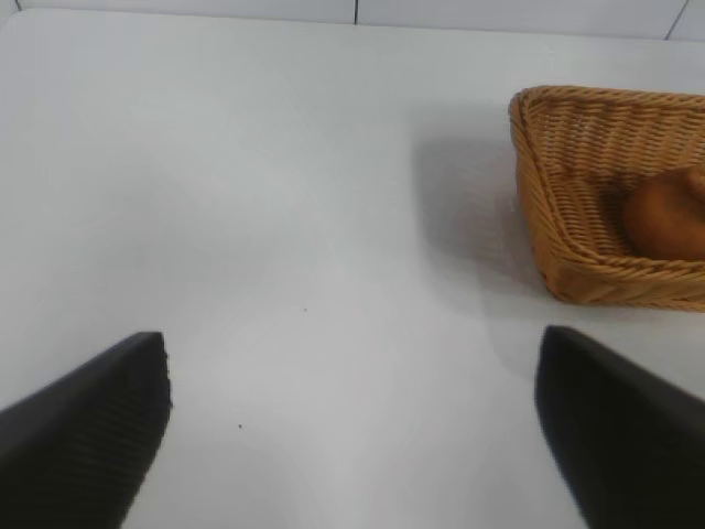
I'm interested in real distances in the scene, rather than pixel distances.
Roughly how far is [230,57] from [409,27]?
21.5 centimetres

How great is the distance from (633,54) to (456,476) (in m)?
0.554

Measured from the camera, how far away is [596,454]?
10.0 cm

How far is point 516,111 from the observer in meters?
0.462

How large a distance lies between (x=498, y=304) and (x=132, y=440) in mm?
365

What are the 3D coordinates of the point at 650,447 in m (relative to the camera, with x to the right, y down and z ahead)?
(0.042, 0.029, 0.083)

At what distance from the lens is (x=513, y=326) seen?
42.8 cm

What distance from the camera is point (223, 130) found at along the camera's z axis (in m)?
0.536

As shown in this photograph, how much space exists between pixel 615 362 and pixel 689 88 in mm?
656

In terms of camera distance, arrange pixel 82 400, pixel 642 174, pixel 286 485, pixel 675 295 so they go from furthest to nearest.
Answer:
pixel 642 174
pixel 675 295
pixel 286 485
pixel 82 400

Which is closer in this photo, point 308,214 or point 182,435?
point 182,435

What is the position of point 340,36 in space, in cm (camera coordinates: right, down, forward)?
(-2.1, -24.2, 64.9)

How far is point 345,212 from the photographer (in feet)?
1.593

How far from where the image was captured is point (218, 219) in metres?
0.469

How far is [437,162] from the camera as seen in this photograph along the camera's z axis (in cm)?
53.3

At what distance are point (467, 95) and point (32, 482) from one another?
58.1 centimetres

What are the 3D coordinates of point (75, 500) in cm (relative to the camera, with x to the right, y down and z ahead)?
(-4.3, 3.8, 8.6)

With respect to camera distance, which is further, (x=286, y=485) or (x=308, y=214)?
(x=308, y=214)

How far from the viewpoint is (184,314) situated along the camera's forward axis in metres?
0.412

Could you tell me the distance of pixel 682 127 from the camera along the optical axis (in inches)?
19.28

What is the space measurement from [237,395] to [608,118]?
0.375 metres

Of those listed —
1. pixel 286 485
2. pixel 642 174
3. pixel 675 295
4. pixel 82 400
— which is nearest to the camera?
pixel 82 400
